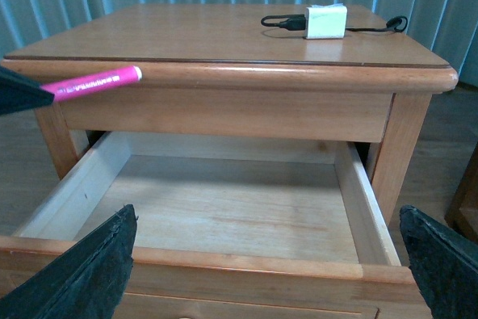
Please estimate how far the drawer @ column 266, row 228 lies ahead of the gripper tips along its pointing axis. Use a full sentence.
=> To be level with the drawer @ column 266, row 228, the gripper must still advance 21.5 cm.
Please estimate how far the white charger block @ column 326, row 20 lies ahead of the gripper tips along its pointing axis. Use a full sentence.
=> To be level with the white charger block @ column 326, row 20, the gripper must still advance 32.5 cm.
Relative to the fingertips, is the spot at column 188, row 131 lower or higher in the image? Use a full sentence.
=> In the image, the spot at column 188, row 131 appears higher than the fingertips.
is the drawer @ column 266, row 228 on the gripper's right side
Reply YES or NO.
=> YES
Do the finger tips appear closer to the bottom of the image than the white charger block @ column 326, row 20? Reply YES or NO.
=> YES.
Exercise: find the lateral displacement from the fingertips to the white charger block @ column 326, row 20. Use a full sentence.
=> The lateral offset of the white charger block @ column 326, row 20 from the gripper fingertips is 9.8 cm right.
